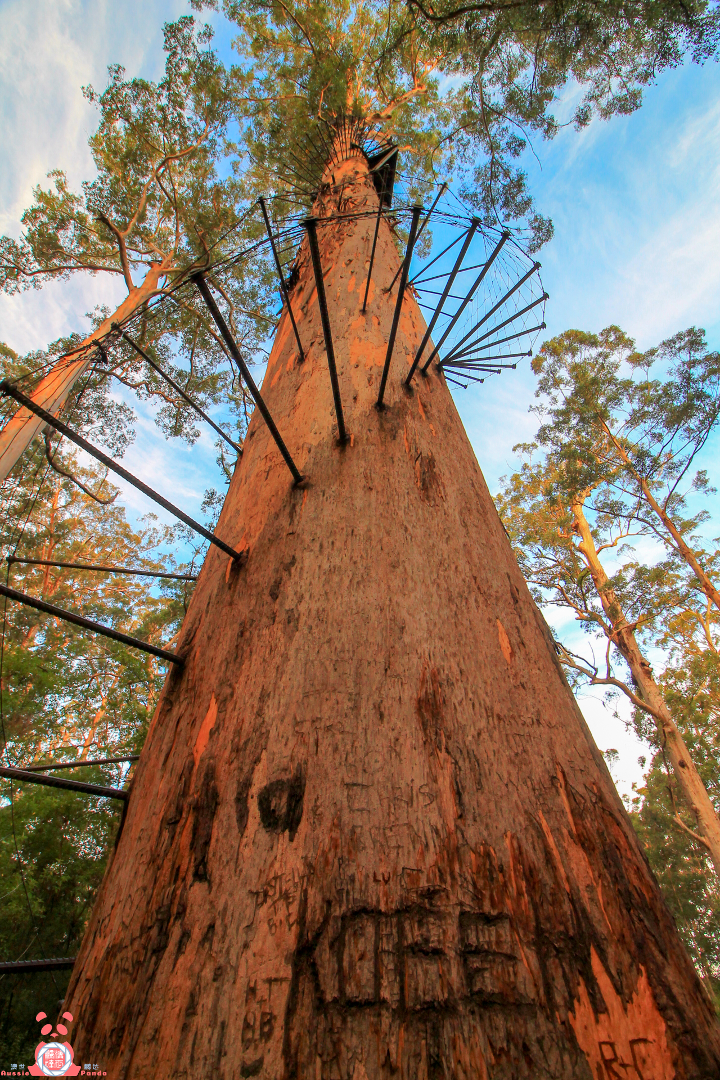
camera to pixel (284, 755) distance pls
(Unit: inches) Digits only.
69.4
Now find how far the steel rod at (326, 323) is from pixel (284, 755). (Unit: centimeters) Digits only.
161.0
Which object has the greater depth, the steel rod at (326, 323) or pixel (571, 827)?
steel rod at (326, 323)
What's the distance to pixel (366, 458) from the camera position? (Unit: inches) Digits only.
107.1
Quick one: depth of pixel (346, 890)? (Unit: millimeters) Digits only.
1494
